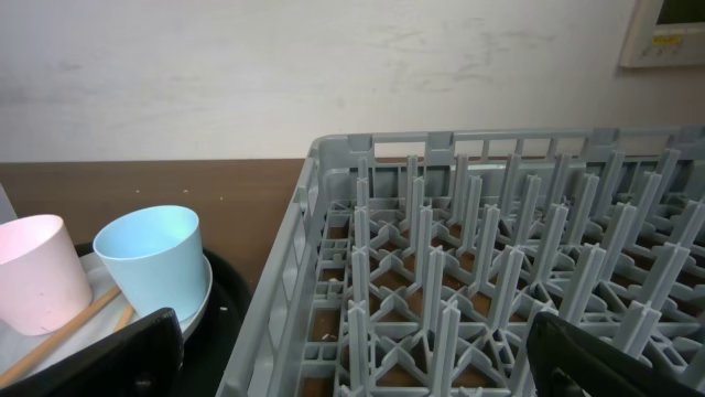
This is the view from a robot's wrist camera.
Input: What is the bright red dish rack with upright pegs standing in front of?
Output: The rack is grey; it's in front of a wall.
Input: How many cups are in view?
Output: Two cups
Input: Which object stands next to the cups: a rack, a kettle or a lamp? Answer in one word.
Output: Rack
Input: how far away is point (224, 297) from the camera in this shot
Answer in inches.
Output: 13 inches
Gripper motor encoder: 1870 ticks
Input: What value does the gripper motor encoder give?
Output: The gripper motor encoder reads 1870 ticks.
